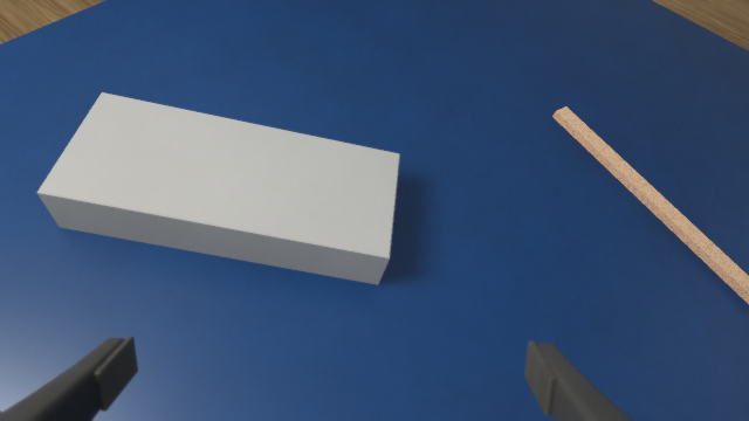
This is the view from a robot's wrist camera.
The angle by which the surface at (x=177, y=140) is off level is 0 deg.
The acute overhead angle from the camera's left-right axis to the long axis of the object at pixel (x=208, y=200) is 6 deg.
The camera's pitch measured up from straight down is 36 deg.
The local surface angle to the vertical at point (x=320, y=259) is 0 deg.
